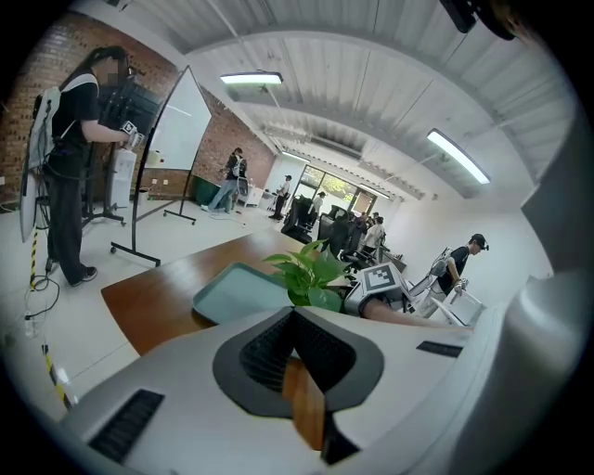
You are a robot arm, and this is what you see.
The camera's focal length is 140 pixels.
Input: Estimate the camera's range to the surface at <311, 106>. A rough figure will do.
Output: Roughly 2.33 m.
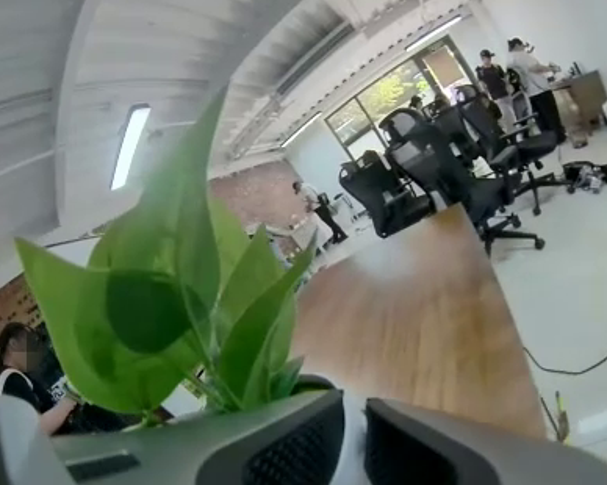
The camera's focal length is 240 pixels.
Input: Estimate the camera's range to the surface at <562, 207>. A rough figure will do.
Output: Roughly 1.16 m.
